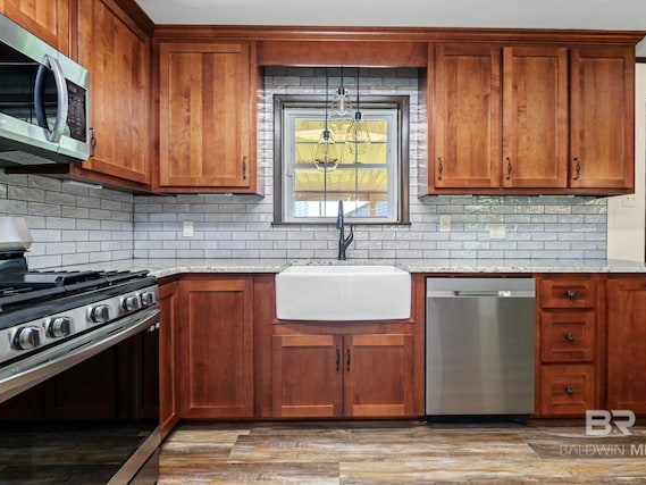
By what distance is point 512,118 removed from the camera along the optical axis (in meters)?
2.86

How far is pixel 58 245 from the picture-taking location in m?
2.44

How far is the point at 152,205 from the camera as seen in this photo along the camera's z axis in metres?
3.24

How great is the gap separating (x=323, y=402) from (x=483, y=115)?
1913mm

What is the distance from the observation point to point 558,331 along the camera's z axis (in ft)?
8.61

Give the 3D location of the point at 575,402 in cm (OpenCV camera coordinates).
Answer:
(140, 89, 264)

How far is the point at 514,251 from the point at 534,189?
518 millimetres

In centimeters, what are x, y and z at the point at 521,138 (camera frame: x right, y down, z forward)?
(120, -63, 288)

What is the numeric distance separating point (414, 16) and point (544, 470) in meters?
2.43

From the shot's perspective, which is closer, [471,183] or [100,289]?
[100,289]

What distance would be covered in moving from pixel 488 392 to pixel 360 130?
1863 millimetres

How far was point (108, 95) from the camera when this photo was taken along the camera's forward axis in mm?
2347

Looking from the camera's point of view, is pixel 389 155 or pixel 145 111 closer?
pixel 145 111

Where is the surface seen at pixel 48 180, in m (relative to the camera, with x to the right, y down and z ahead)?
(-1.34, -0.30, 2.40)

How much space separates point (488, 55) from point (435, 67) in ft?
1.08

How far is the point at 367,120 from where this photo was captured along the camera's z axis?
10.9 feet

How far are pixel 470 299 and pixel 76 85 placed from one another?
6.92 feet

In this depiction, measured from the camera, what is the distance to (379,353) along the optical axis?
262 centimetres

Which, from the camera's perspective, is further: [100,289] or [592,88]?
[592,88]

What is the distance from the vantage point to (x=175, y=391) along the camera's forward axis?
8.54 ft

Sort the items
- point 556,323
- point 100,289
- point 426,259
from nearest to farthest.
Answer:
point 100,289
point 556,323
point 426,259

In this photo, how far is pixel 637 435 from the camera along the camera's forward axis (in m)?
2.53

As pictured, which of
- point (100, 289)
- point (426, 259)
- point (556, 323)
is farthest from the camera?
point (426, 259)
